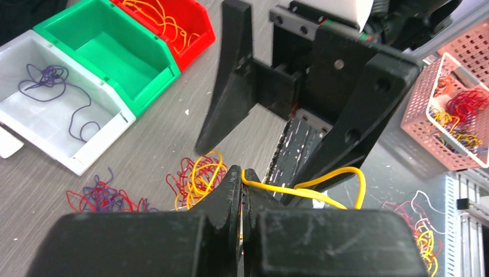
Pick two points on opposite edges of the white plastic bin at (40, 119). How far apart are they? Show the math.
Physical size: about 12.4 cm
Edge pixels: (27, 140), (80, 65)
Apparent size = sqrt((80 - 27)^2 + (140 - 65)^2) = 92 px
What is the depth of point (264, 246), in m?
0.033
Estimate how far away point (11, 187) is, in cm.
34.7
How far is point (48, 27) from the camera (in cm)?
36.4
